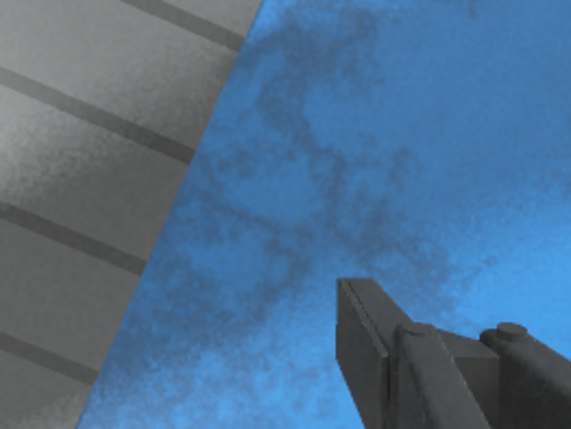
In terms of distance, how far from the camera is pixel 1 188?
0.815 feet

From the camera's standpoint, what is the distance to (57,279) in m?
0.258

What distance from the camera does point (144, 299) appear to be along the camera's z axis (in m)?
0.267

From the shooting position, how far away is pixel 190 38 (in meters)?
0.250

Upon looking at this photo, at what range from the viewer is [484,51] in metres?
0.271

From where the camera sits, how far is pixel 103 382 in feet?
0.888

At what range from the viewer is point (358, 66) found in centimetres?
26.4

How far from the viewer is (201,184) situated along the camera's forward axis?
263 mm
